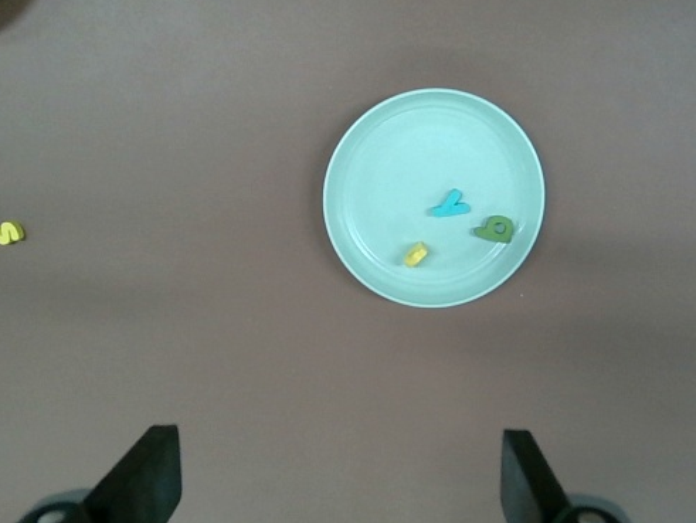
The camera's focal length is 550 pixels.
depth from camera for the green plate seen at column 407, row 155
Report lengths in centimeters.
Around 49.6 centimeters
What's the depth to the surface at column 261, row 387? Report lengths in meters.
Around 0.574 meters
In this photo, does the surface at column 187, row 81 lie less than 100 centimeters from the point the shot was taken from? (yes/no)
Yes
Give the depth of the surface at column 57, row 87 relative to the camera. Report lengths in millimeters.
Around 511 millimeters
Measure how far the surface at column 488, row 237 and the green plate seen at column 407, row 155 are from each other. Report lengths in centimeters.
Around 10.7 centimeters
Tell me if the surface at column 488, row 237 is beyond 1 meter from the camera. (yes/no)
No
